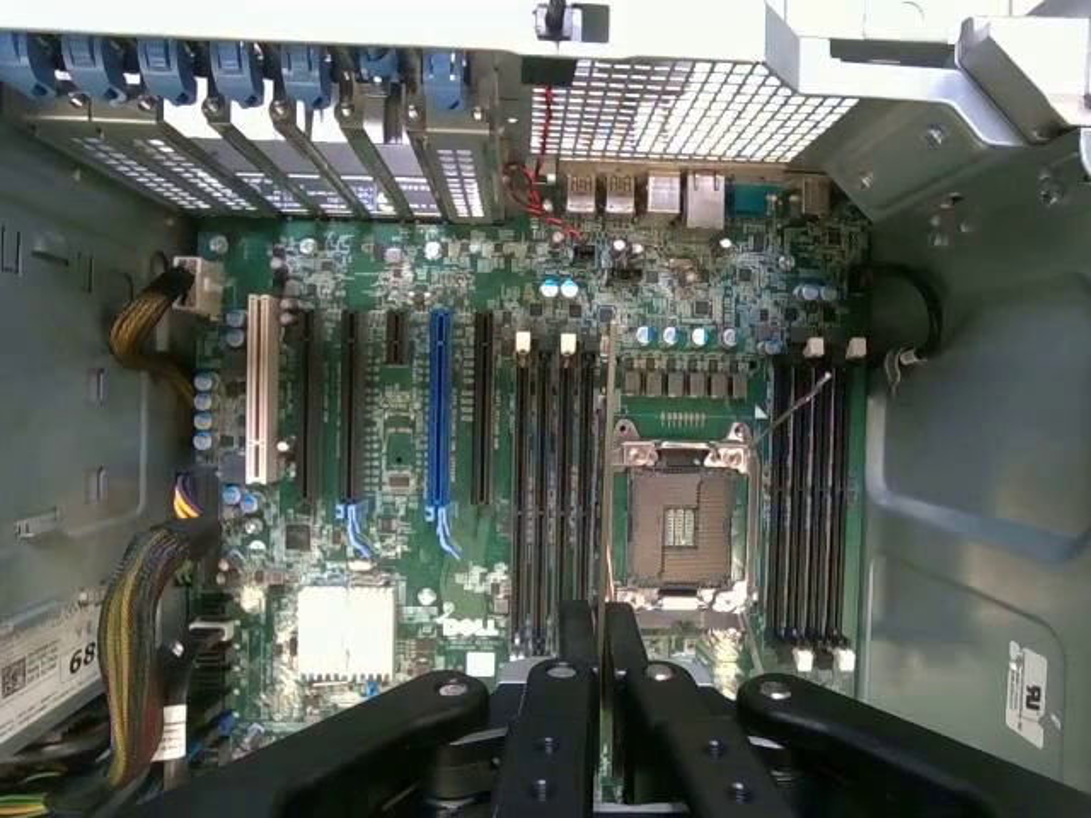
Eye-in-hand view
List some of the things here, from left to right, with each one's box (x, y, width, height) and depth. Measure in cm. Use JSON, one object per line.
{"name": "blue plastic clip", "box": [61, 34, 67, 68], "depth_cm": 19.1}
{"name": "blue plastic clip", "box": [138, 39, 60, 67], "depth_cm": 19.0}
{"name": "green motherboard", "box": [196, 211, 670, 541], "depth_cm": 32.1}
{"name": "blue plastic clip", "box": [210, 43, 54, 64], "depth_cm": 19.1}
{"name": "white PCI slot", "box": [245, 295, 36, 189], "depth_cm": 30.2}
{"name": "blue plastic clip", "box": [280, 44, 52, 65], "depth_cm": 19.3}
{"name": "black RAM slot", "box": [297, 310, 29, 191], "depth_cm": 31.0}
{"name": "black RAM slot", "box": [339, 312, 28, 191], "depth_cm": 31.0}
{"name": "blue plastic clip", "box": [356, 48, 45, 34], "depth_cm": 19.9}
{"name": "black RAM slot", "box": [385, 310, 26, 55], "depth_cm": 31.3}
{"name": "blue plastic clip", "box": [423, 49, 46, 62], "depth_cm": 19.5}
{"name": "blue PCI slot", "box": [424, 308, 36, 251], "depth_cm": 31.5}
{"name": "black RAM slot", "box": [472, 312, 22, 192], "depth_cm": 31.5}
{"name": "red wire", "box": [505, 87, 78, 155], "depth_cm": 30.9}
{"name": "black RAM slot", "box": [510, 356, 20, 288], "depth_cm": 32.1}
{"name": "black RAM slot", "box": [530, 349, 22, 305], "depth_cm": 32.1}
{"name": "black RAM slot", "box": [554, 356, 22, 246], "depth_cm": 31.8}
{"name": "black RAM slot", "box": [574, 351, 24, 249], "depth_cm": 31.7}
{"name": "black RAM slot", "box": [827, 370, 24, 272], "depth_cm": 32.4}

